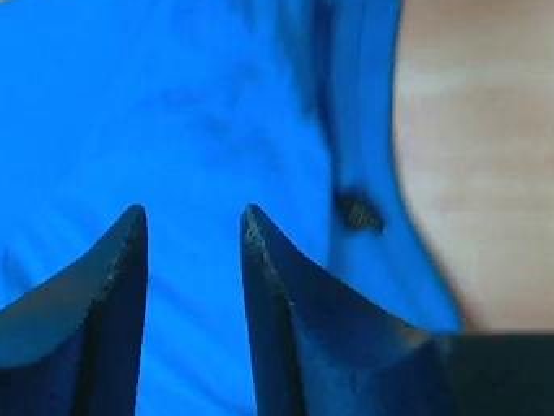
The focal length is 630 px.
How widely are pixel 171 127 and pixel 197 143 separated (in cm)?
1.3

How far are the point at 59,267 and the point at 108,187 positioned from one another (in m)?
0.064

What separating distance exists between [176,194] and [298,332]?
0.633 feet

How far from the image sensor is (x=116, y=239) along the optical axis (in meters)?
0.117

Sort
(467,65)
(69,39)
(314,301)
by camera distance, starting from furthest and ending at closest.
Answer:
(69,39), (467,65), (314,301)

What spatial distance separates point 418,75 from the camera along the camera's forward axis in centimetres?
21.4

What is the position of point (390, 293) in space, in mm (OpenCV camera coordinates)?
(42, 31, 247)

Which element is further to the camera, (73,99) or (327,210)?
(73,99)

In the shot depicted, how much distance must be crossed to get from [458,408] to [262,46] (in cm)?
19.9

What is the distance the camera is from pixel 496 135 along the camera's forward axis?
21.3 cm

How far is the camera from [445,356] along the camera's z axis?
38mm

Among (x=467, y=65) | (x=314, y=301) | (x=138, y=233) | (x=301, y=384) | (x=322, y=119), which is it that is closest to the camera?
(x=301, y=384)

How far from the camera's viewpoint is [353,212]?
0.784 feet

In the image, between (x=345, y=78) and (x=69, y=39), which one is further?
(x=69, y=39)

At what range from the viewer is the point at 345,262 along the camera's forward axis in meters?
0.248

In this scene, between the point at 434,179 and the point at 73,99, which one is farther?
the point at 73,99

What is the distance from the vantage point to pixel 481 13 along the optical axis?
0.652ft

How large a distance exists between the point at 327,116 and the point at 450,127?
0.137ft

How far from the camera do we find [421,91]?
216 millimetres

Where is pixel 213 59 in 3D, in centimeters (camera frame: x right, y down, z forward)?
(-2.4, -5.6, 23.3)

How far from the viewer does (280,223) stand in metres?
0.251

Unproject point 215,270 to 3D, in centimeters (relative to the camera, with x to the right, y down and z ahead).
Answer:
(-2.7, 2.6, 27.6)
